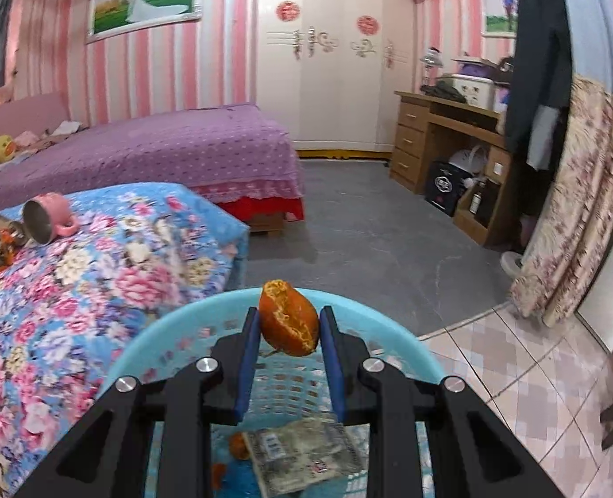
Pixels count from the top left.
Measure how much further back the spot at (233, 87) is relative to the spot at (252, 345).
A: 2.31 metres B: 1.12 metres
A: 2.31 metres

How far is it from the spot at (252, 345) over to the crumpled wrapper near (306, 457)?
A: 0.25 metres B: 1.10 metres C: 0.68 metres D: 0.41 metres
A: 0.25 metres

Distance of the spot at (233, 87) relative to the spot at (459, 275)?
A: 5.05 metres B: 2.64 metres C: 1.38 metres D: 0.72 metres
B: 2.64 metres

